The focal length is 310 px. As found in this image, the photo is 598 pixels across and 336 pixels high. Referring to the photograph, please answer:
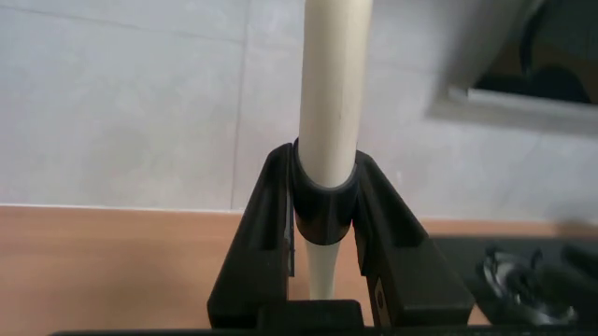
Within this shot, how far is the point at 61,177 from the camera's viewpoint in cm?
64.1

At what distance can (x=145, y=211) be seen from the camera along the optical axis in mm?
663

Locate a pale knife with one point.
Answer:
(333,84)

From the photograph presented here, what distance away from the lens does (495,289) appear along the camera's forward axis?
2.281ft

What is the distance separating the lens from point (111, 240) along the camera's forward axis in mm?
575

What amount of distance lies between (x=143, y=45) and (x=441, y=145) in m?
0.719

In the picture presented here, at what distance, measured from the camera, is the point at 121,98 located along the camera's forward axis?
576 mm

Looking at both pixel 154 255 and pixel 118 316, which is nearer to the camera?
pixel 118 316

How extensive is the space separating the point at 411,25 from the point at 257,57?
320 mm

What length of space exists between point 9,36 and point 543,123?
1206 mm

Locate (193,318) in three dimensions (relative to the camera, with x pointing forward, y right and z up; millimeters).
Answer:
(481, -168, -235)

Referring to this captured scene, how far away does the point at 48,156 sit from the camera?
61.1cm

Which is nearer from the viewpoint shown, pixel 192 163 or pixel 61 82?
pixel 61 82

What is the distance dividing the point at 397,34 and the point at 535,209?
0.835 m

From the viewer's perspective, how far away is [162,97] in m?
0.591

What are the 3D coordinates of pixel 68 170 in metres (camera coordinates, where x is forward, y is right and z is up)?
(0.635, -0.491, 0.005)

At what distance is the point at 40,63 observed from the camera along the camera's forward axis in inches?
20.47

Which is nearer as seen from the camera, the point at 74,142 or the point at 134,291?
the point at 134,291
